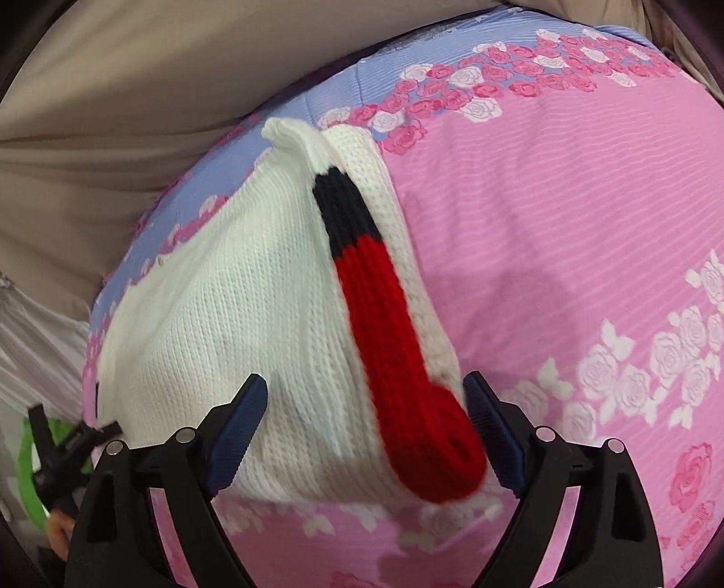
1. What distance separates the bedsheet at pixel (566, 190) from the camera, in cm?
Estimated at 11.5 cm.
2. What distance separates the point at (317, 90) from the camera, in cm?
Estimated at 27.3 cm.
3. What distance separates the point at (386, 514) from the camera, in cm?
Estimated at 9.9 cm.
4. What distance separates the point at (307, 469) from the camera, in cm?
Estimated at 10.0 cm.
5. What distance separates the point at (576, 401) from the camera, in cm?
Estimated at 8.4 cm.
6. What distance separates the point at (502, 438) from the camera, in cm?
Estimated at 7.0 cm.
